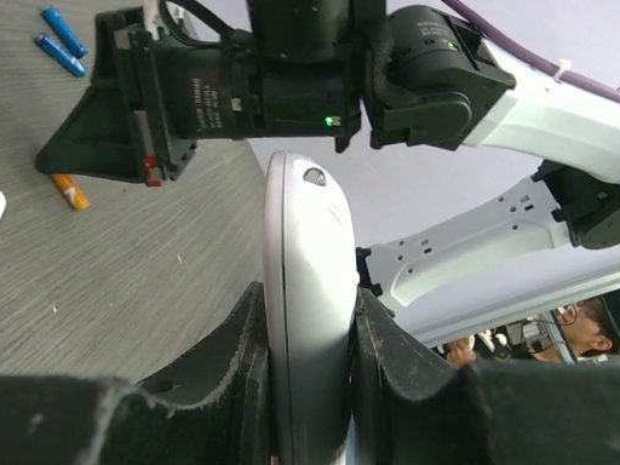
Point (586, 269) vs point (327, 300): is the first one nearer the camera?
No.
Depth reading at point (362, 223)? Roughly is fine.
82 centimetres, roughly.
If you measured from the camera, would point (339, 323) or point (200, 196) be closer?
Point (339, 323) is closer to the camera.
